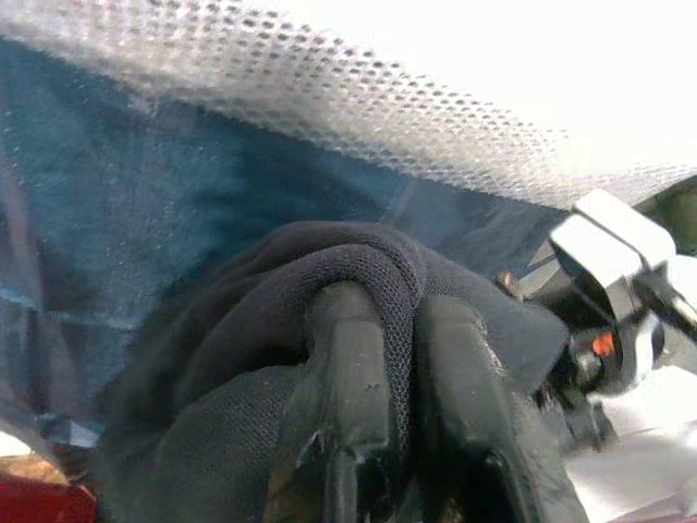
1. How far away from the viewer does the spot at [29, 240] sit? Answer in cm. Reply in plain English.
About 24.6cm.
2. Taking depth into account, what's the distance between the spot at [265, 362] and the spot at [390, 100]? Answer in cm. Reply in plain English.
The distance is about 14.0cm.
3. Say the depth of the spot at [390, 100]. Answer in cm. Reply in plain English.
20.3cm from the camera.
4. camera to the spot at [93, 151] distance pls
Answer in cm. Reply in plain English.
Somewhere near 21.2cm.
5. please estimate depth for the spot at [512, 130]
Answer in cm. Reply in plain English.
The camera is 22.6cm from the spot at [512, 130].
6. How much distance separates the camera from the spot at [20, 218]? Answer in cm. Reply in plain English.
Roughly 23.6cm from the viewpoint.
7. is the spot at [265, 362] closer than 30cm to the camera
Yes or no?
Yes.
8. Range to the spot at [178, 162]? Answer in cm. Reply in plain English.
22.3cm or so.
